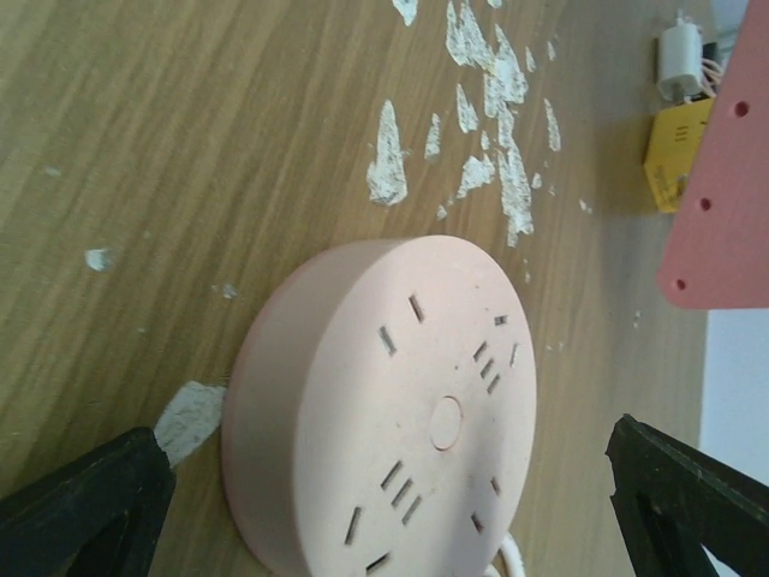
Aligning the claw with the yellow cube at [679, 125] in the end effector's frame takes 22.1 centimeters right and 2.8 centimeters up.
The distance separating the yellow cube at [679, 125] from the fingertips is 37.4 centimeters.
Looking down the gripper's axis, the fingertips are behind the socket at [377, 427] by 0.9 centimeters.
